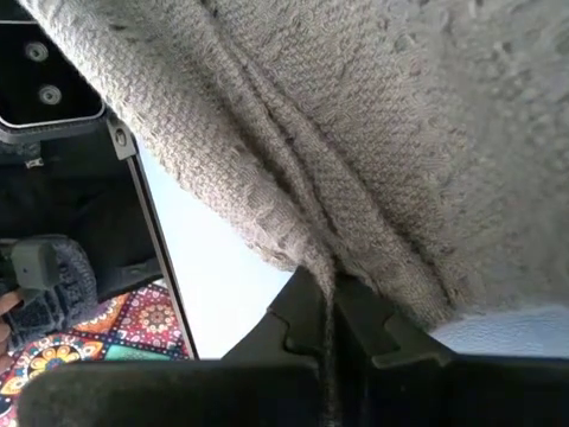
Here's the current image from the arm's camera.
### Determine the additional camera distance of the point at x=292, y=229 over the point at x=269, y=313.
approximately 3.1 centimetres

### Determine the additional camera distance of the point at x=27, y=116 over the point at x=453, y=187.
approximately 8.2 centimetres

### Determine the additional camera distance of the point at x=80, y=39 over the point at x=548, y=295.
approximately 2.2 centimetres

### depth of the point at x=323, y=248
approximately 10.3 centimetres

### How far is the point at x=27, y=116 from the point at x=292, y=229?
approximately 14.5 centimetres

